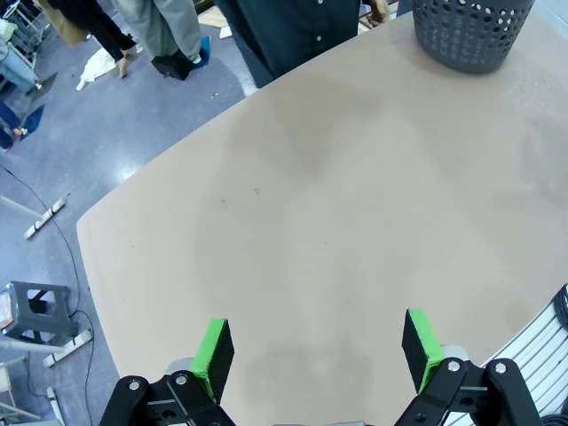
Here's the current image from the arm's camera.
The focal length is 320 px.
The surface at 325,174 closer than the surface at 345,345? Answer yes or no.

No.

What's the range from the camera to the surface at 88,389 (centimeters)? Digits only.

135.9

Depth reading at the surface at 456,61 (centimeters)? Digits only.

46.1

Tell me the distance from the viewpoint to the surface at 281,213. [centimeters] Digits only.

47.9

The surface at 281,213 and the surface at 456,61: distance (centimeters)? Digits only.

40.9

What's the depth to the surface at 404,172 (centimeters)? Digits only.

45.4

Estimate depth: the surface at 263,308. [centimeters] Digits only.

44.1

